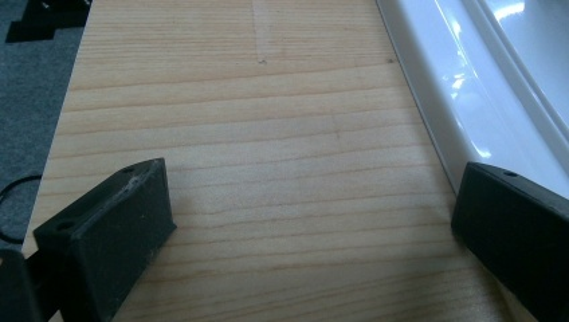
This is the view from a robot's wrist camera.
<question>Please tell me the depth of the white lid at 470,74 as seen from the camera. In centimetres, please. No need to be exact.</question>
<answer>~12 centimetres</answer>
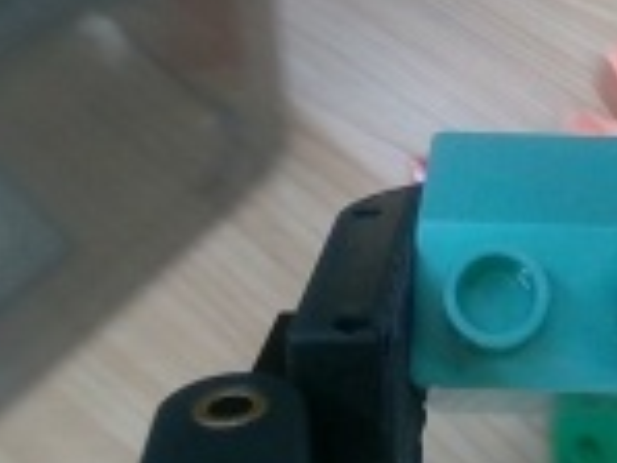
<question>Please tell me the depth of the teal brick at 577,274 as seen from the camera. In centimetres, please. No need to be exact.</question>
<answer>~9 centimetres</answer>
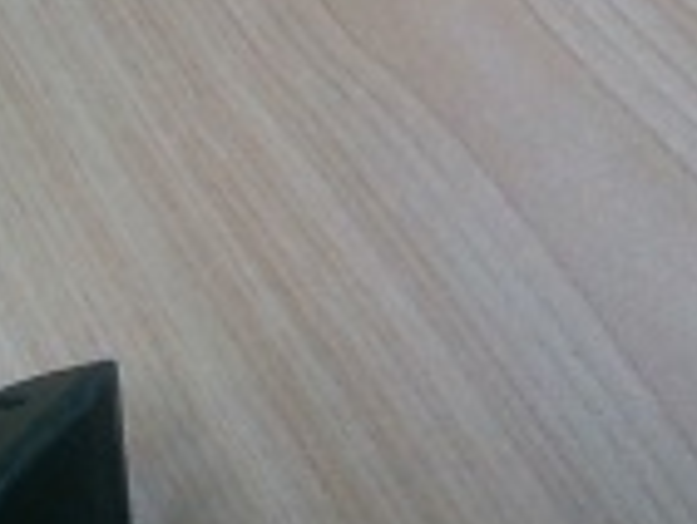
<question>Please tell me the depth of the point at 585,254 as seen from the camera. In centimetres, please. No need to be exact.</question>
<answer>~12 centimetres</answer>
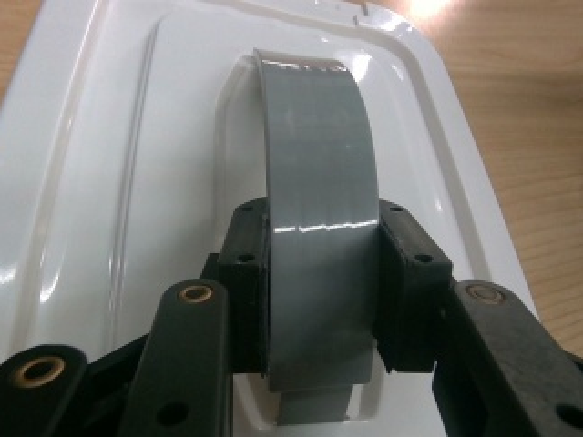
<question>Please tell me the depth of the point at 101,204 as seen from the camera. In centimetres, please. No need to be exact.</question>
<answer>~13 centimetres</answer>
